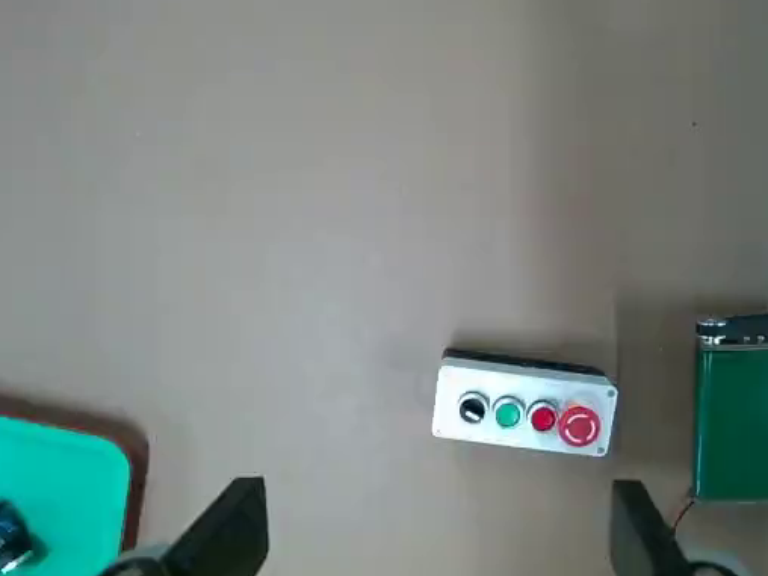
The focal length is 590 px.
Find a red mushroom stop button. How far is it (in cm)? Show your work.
Pixel: (581, 425)
Opposite edges: (570, 445), (588, 408)
Size in the image = √((588 - 570)² + (445 - 408)²) = 41 px
Physical size ≈ 3.8 cm
Depth = focal length · physical size / size in the image = 590 · 3.8 / 41 = 54.7 cm
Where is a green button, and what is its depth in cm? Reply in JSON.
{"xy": [507, 411], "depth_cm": 54.6}
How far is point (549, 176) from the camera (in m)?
0.587
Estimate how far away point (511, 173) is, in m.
0.586
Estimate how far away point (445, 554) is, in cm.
65.1
